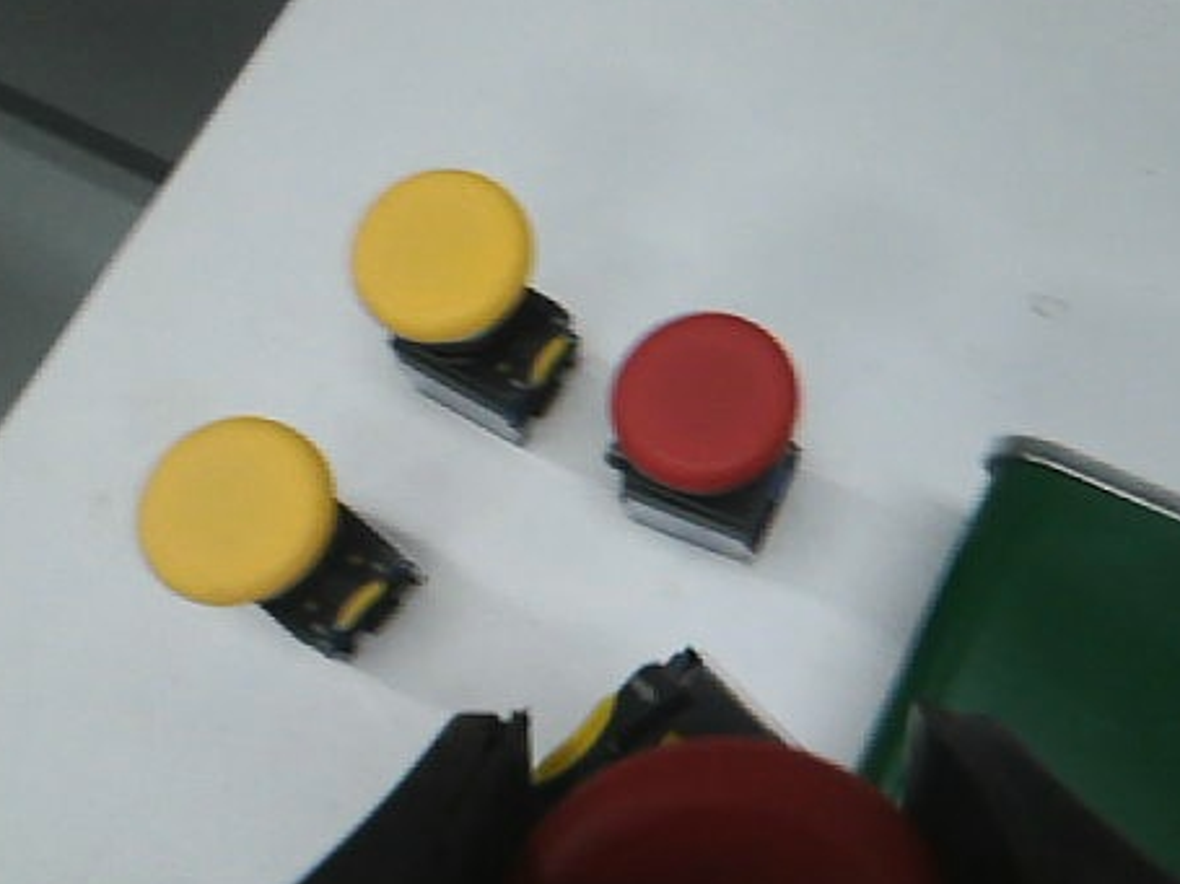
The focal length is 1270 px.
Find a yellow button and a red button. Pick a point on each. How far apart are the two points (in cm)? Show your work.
Yellow button: pixel (239, 499), depth ≈ 24.9 cm
Red button: pixel (706, 384), depth ≈ 25.3 cm
Difference in the image plane ≈ 9.4 cm
Depth difference = 25.3 − 24.9 = 0.4 cm
Total distance = √(difference in the image plane² + depth difference²) = √(9.4² + 0.4²) = 9.4 cm
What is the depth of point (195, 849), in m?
0.30
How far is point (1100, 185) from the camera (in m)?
0.35
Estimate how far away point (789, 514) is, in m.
0.32
